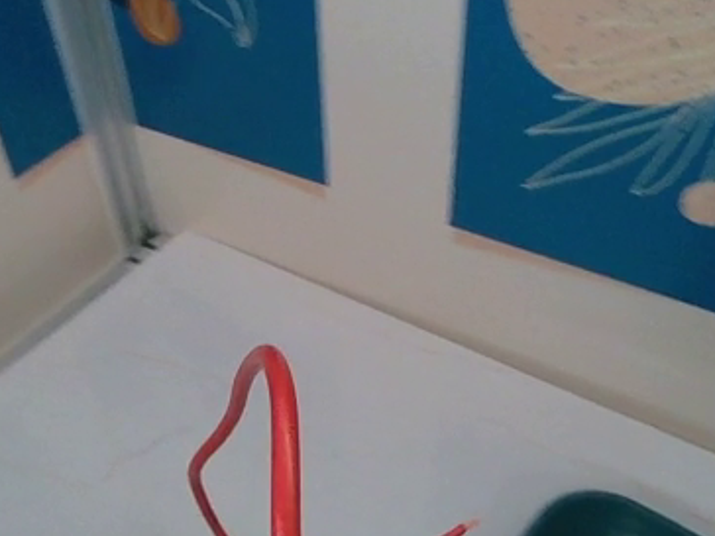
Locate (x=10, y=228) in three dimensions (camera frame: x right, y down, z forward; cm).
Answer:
(-35.9, -4.1, 77.0)

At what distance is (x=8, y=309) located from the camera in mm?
798

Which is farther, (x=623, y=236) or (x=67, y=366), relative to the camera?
(x=67, y=366)

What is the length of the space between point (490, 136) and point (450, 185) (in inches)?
2.41

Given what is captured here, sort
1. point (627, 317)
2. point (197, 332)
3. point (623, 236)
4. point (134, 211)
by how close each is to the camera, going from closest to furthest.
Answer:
point (623, 236)
point (627, 317)
point (197, 332)
point (134, 211)

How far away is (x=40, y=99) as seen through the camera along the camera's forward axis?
0.754 meters

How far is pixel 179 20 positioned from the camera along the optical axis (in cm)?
70.9

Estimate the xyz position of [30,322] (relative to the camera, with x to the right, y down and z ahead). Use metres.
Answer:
(-0.366, 0.061, 0.829)

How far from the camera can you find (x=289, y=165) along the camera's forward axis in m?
0.742

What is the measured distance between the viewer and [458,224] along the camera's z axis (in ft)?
2.210

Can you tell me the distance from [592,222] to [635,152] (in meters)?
0.069

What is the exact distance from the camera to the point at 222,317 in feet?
2.558

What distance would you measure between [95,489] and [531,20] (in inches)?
19.40

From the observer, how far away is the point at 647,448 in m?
0.652

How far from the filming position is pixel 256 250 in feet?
2.774

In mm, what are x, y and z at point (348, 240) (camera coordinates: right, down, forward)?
(-10, -26, 757)

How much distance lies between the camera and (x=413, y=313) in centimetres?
76.7

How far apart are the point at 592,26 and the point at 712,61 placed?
75mm

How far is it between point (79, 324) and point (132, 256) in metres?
0.159

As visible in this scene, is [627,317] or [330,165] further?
[330,165]

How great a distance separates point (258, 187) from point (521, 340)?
11.73 inches

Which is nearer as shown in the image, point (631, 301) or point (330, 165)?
point (631, 301)

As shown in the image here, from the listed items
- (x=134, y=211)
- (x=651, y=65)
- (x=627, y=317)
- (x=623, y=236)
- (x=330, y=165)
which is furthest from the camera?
(x=134, y=211)
